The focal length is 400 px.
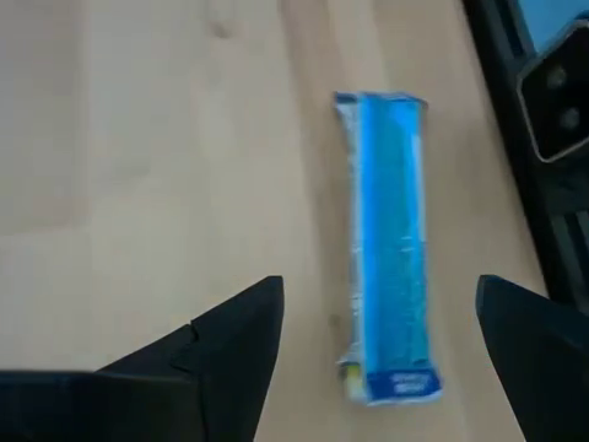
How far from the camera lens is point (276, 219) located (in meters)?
0.173

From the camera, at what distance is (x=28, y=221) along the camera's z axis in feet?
0.569

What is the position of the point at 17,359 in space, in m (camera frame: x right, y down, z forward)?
(-0.105, 0.053, 0.159)

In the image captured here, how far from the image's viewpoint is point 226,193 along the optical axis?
0.176 meters

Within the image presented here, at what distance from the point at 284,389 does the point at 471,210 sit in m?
0.112

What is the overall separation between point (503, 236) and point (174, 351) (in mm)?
154

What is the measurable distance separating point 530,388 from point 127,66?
200mm

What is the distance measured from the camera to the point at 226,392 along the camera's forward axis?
73mm

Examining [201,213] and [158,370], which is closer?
[158,370]

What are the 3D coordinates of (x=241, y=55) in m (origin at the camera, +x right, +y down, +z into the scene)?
(-0.025, -0.079, 0.193)

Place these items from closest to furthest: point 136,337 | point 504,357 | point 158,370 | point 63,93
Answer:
1. point 158,370
2. point 504,357
3. point 136,337
4. point 63,93

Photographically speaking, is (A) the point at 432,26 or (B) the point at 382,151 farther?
(A) the point at 432,26

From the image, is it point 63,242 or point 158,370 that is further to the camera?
point 63,242

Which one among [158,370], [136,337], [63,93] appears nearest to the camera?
[158,370]

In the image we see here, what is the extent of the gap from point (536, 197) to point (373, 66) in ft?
0.320

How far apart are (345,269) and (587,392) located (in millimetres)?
112

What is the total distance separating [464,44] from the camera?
193 millimetres

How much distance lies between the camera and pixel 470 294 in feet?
0.540

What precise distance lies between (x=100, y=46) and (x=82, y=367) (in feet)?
0.469

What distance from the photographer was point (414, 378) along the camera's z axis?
14.5cm

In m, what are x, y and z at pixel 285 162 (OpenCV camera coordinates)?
(-0.004, -0.026, 0.180)

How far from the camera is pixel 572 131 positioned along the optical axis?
0.484 feet

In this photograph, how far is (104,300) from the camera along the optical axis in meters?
0.165
